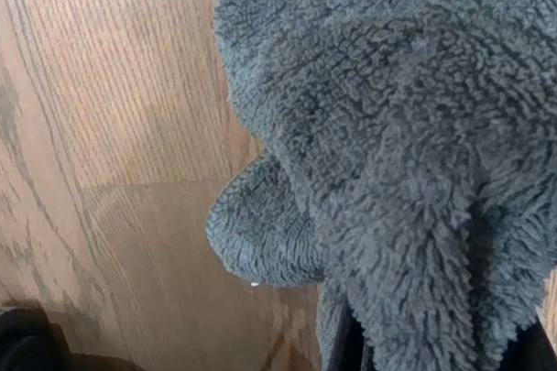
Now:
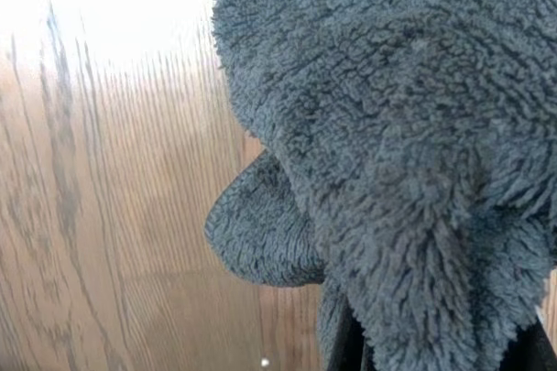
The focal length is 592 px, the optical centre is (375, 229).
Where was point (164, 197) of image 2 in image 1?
[118, 93]
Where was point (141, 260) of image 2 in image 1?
[101, 170]
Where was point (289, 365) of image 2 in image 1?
[283, 287]
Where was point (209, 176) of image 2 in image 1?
[171, 66]
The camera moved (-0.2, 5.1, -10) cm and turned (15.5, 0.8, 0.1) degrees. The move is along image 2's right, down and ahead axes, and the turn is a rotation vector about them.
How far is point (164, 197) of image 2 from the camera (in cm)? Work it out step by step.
Same point in image 1: (118, 93)
Lens distortion: small
Corrected for the turn = (118, 93) rotated by (-15.5, -0.8, -0.1) degrees = (114, 256)
Disparity in y = 256 - 197 = 59 px
Pixels from centre = 256 - 229 = 27 px
Depth = (focal length * move down - pixels from centre * move ahead) / disparity = (592 * 5.1 - 27 * (-10)) / 59 = (3019.2 - (-270)) / 59 = 3289.2 / 59 = 55.7 cm
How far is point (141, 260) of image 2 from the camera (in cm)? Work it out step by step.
Same point in image 1: (101, 170)
Lens distortion: small
Corrected for the turn = (101, 170) rotated by (-15.5, -0.8, -0.1) degrees = (88, 332)
Disparity in y = 332 - 260 = 72 px
Pixels from centre = 332 - 229 = 103 px
Depth = (focal length * move down - pixels from centre * move ahead) / disparity = (592 * 5.1 - 103 * (-10)) / 72 = (3019.2 - (-1030)) / 72 = 4049.2 / 72 = 56.2 cm
